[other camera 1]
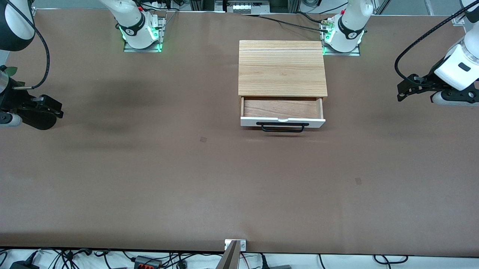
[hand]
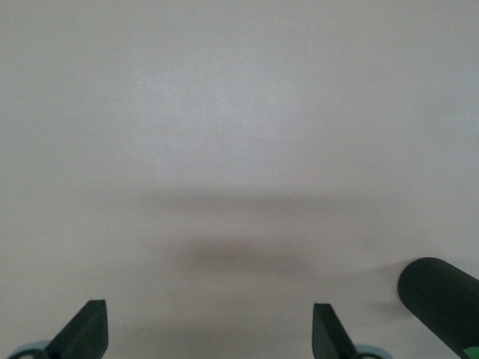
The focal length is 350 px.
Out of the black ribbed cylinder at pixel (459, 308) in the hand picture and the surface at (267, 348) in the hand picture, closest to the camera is the black ribbed cylinder at pixel (459, 308) in the hand picture.
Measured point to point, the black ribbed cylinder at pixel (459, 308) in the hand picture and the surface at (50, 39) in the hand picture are 64.4 cm apart.
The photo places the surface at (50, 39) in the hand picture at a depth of 48.7 cm.
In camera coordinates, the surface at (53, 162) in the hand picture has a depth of 50.4 cm.
